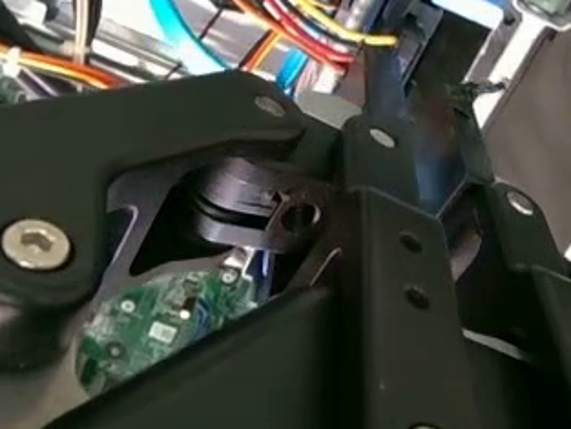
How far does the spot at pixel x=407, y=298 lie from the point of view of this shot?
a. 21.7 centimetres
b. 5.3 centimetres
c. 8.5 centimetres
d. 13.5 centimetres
c.

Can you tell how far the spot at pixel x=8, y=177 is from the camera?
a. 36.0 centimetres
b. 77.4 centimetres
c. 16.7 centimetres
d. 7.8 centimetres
d.

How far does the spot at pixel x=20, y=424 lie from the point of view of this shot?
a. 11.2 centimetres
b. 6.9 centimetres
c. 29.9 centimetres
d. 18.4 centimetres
b.

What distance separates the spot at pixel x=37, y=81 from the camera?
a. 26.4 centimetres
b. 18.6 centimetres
a.

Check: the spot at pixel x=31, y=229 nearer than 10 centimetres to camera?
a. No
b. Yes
b.

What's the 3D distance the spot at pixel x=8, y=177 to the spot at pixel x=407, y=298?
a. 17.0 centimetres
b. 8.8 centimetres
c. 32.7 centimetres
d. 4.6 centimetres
d.

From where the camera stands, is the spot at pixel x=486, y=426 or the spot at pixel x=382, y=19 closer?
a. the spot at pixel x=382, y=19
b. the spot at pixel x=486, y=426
b.

